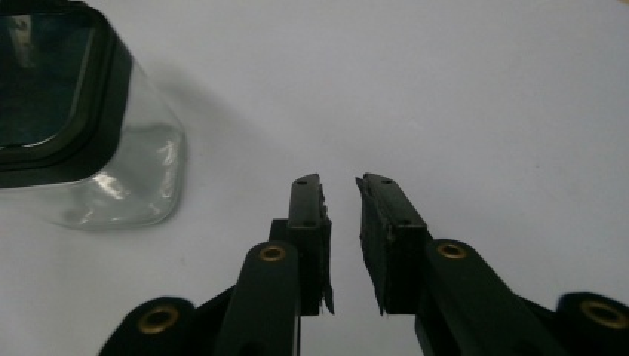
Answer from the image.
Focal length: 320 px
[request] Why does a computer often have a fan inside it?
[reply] A fan moves air through the computer to keep its parts from overheating.
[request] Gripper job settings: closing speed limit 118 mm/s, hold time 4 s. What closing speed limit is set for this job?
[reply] 118 mm/s
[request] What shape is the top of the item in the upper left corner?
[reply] Square with rounded corners
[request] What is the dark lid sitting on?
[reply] The dark lid is on a clear, see-through container.
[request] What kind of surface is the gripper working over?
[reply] It is working over a plain, whitish surface.
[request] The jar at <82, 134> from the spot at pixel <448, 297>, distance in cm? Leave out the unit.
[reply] 13.8
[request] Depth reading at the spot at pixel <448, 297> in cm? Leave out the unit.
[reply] 6.3
